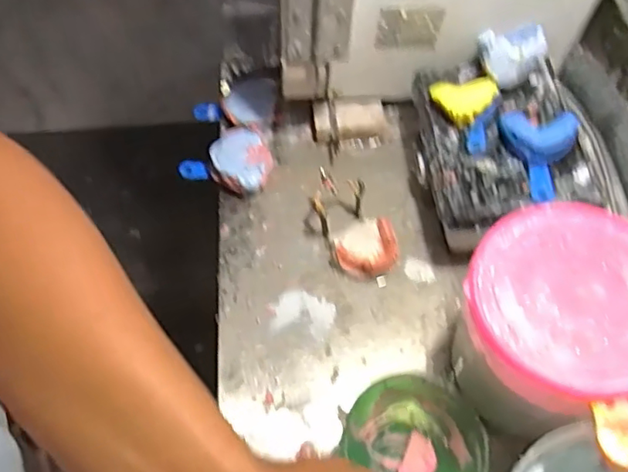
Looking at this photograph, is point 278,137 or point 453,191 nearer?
point 453,191

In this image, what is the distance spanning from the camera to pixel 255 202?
69.0cm

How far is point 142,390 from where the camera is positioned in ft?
0.87

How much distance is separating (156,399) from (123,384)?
0.02 metres

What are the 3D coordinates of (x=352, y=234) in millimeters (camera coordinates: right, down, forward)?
(43, -1, 651)

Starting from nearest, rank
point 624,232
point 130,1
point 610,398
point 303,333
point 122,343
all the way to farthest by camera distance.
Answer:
point 122,343 < point 610,398 < point 624,232 < point 303,333 < point 130,1

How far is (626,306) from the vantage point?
0.43m

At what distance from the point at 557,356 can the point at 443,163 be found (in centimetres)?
25.4

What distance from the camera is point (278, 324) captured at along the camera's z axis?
61.8 centimetres

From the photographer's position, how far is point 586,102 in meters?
0.68

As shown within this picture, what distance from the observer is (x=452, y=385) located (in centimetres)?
49.6

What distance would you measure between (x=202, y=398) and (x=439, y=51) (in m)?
0.51

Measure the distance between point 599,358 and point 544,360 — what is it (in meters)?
0.04

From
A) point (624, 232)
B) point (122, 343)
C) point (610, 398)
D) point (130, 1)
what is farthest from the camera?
point (130, 1)

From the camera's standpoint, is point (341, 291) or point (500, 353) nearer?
point (500, 353)

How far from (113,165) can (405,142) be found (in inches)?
50.58

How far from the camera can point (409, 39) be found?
640mm

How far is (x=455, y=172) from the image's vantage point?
59.9 cm

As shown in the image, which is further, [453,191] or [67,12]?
[67,12]

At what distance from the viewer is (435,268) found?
0.64 metres

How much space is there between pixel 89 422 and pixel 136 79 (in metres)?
2.16

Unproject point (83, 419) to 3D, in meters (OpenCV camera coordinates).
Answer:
(-0.106, 0.084, 0.266)

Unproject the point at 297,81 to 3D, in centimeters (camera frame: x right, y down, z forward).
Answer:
(-1.8, -16.9, 63.5)
